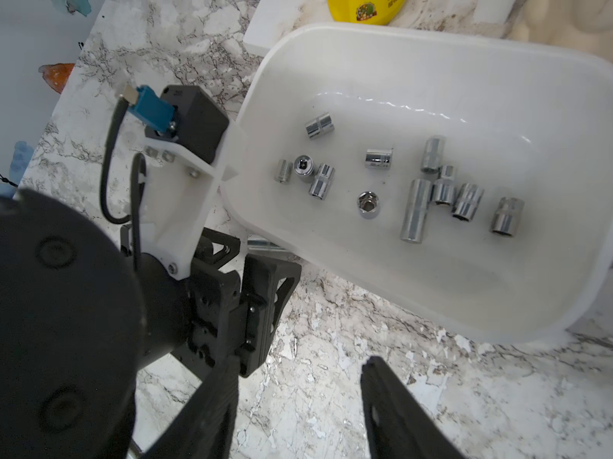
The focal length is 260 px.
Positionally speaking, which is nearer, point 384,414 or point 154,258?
point 384,414

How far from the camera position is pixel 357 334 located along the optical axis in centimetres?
22.5

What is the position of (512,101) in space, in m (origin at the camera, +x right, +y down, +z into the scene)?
(0.144, -0.084, 0.190)

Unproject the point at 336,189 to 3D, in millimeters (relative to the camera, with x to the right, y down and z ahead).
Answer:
(27, -35, 246)

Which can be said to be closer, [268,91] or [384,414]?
[384,414]

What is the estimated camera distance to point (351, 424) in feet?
0.71

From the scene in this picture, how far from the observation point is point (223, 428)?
0.09 m

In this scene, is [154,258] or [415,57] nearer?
[154,258]

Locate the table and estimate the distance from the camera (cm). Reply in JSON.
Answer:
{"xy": [321, 326], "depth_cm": 23.5}

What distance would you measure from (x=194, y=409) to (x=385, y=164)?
0.703 ft

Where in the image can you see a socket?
[268, 244]

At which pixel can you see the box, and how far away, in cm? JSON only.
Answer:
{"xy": [440, 36], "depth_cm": 17.4}

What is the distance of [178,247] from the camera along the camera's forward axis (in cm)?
13.3

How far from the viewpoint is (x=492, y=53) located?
0.549ft

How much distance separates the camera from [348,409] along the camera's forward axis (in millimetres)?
219

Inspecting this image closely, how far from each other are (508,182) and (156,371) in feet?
1.23

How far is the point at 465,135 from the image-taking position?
0.22m

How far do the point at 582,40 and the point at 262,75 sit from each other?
202 millimetres

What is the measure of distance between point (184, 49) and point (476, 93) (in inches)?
13.66

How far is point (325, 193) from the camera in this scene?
24.6 cm
